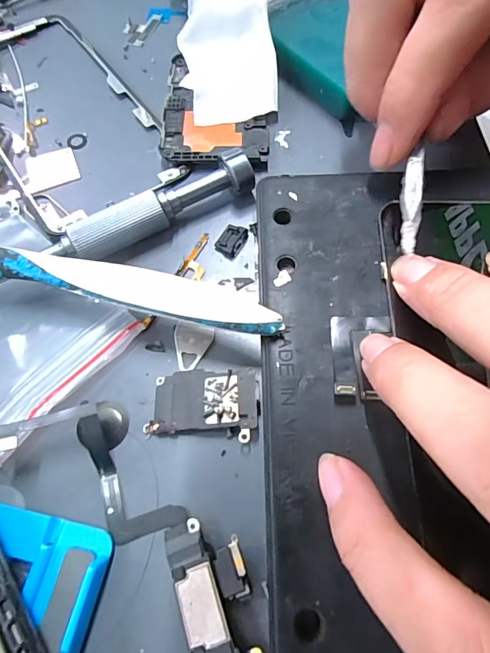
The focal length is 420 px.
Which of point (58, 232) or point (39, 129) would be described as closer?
point (58, 232)

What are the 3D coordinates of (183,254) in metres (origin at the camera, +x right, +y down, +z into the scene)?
(-0.024, -0.029, 0.165)

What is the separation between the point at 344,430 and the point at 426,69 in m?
0.108

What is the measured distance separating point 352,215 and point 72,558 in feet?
0.452

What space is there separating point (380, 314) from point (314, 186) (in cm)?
5.5

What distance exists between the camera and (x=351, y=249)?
0.474ft

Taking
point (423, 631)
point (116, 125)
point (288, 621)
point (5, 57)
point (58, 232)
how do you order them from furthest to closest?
point (5, 57) → point (116, 125) → point (58, 232) → point (288, 621) → point (423, 631)

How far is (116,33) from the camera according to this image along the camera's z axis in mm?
216

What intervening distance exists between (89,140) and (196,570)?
17.6 centimetres

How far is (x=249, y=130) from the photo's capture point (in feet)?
0.600

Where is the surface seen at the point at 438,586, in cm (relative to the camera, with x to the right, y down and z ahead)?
(3.7, 4.9, 8.3)

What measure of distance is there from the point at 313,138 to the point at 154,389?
12.9cm

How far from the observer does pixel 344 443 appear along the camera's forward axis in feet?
0.398

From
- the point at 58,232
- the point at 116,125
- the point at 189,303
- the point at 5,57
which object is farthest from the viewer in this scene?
the point at 5,57

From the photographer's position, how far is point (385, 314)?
0.135 m

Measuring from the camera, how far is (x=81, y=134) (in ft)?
0.623

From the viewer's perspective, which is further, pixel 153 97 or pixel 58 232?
pixel 153 97

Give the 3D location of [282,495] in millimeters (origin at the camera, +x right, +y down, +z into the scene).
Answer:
(10, 45, 117)

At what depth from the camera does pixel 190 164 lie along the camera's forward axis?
178mm

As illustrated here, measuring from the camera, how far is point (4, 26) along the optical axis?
0.724 feet

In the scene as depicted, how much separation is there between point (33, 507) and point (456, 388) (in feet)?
0.407

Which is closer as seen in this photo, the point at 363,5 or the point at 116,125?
the point at 363,5

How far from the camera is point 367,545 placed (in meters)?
0.093
